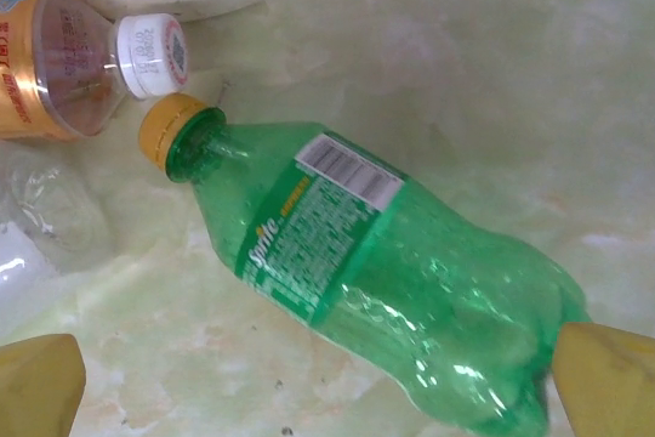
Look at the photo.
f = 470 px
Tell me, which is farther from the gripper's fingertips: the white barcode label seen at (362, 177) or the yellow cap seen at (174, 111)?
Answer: The yellow cap
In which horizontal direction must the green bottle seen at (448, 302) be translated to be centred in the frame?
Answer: Left
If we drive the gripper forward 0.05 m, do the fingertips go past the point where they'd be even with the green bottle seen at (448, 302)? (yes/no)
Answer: Yes
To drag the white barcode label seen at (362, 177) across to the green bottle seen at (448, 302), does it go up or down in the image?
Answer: Down
